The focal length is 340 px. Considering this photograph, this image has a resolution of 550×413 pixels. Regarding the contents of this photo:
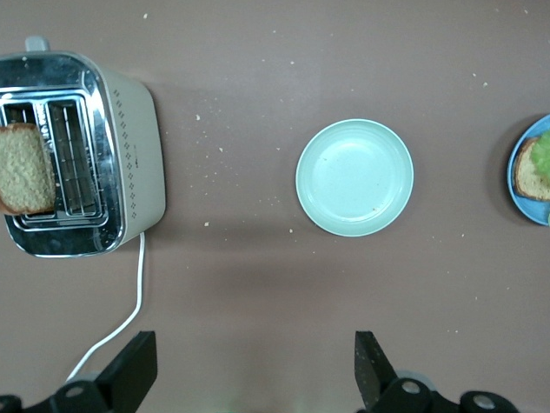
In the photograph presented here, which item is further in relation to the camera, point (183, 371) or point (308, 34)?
point (183, 371)

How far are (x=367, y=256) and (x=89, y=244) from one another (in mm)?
446

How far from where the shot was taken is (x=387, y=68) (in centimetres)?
55.5

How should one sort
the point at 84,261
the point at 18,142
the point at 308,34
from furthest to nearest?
the point at 84,261, the point at 308,34, the point at 18,142

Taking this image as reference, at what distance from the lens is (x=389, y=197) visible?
0.582 meters

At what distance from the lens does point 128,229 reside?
1.446ft

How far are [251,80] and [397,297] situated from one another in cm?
47.0

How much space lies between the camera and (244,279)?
24.52 inches

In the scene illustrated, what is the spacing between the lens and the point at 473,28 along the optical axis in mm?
543

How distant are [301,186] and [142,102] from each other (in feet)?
0.919

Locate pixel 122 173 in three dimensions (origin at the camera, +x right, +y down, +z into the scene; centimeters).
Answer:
(-19.0, -4.1, 42.2)

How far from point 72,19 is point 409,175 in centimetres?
60.7

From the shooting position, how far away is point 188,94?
1.856ft

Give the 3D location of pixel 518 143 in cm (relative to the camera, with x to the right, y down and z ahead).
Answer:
(40.8, -10.5, 55.7)

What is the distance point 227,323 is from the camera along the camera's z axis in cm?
63.9

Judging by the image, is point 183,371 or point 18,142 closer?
point 18,142

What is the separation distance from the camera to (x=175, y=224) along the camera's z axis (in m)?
0.606
